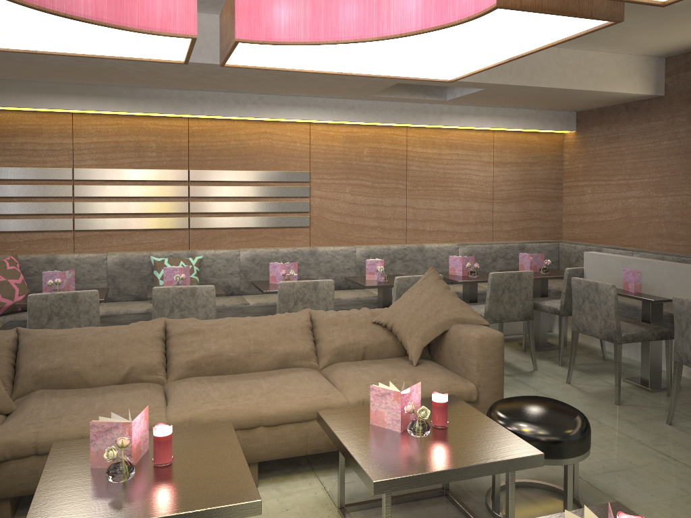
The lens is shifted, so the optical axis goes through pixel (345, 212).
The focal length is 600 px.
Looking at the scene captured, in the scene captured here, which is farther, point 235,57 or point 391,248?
point 391,248

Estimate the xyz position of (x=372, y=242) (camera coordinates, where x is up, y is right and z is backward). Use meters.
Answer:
(-0.29, 0.26, -5.67)

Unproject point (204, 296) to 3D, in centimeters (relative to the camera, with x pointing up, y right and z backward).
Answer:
(-52, -88, -371)

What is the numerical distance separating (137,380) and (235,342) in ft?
1.65

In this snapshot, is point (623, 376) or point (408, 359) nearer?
point (408, 359)

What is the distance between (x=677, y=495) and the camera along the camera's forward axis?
104 inches

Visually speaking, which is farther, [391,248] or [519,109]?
[519,109]

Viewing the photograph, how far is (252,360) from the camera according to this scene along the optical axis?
10.2ft

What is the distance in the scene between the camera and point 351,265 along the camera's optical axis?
17.8 feet

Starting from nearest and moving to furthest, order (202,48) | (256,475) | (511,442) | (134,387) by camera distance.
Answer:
(511,442) → (256,475) → (134,387) → (202,48)

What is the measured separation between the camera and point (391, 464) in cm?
204

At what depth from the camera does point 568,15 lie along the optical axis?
1.86m

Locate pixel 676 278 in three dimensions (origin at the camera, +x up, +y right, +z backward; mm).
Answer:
(-426, 2131, -3842)

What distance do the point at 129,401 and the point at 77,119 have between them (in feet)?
9.59

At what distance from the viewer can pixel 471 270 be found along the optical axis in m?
4.86

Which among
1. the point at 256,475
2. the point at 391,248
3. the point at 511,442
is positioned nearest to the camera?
the point at 511,442

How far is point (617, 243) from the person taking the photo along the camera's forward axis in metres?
5.63

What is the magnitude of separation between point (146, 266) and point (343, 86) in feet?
7.06

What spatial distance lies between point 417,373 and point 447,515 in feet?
2.43

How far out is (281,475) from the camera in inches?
111

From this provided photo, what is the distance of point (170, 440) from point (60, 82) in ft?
11.4

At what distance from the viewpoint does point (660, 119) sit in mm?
5142

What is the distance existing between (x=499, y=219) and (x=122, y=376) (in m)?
4.23
